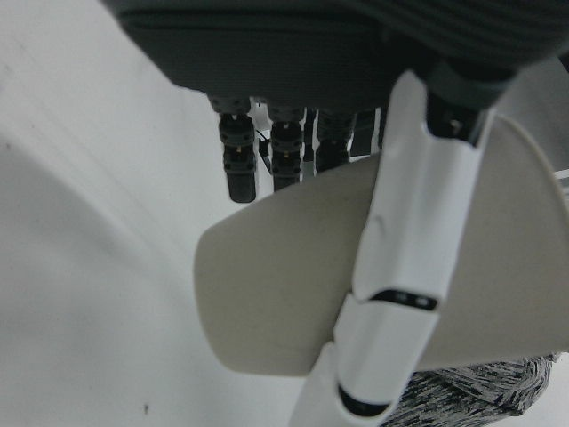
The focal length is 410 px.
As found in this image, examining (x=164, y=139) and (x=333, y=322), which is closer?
(x=333, y=322)

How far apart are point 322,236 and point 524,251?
48 mm

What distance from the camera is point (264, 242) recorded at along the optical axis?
0.373 ft

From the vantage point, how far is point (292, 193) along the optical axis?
0.392ft

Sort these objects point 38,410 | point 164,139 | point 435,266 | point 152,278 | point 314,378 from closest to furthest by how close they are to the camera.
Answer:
point 435,266 < point 314,378 < point 38,410 < point 152,278 < point 164,139

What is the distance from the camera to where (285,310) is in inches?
4.32

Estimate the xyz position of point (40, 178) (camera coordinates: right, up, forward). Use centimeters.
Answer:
(-15.8, 2.2, 26.5)

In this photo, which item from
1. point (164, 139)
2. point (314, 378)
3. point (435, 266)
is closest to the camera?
point (435, 266)

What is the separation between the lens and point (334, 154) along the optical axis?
0.663 ft

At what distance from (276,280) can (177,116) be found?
1.374 feet

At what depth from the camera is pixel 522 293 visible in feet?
0.317

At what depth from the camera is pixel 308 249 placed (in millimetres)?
108

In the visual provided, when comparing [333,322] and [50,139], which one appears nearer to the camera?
[333,322]

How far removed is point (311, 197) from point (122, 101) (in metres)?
0.321

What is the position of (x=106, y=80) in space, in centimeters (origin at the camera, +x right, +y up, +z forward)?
(-15.7, 11.5, 35.8)

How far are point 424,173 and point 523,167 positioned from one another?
35 mm

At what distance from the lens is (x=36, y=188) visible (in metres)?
0.259

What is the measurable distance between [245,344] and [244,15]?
0.084m

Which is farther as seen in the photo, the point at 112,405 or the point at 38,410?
the point at 112,405

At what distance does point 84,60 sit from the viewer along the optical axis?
335 millimetres

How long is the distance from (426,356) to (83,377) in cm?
24.2

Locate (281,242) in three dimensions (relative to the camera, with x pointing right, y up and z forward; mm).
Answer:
(-1, -8, 112)

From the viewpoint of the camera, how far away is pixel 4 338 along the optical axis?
0.714 feet
